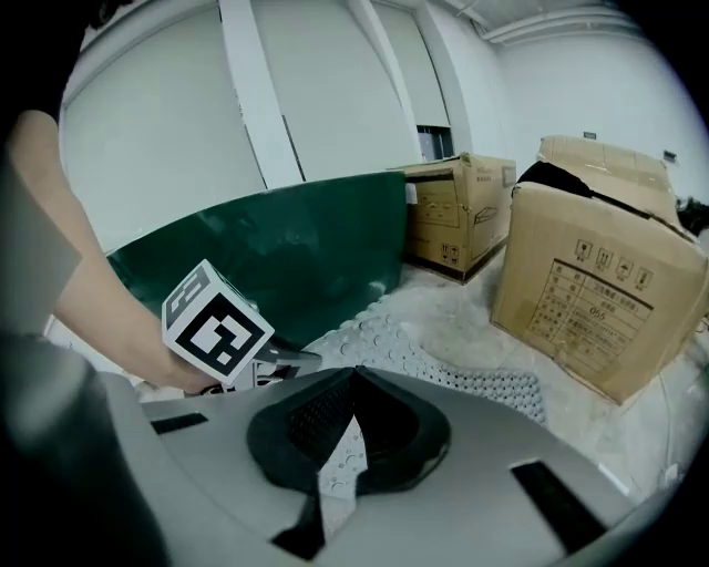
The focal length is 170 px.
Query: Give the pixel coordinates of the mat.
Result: (447, 366)
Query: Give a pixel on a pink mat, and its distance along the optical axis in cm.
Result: The camera can't see the pink mat from here.
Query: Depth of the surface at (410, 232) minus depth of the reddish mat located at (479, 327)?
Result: I can't spot any reddish mat.
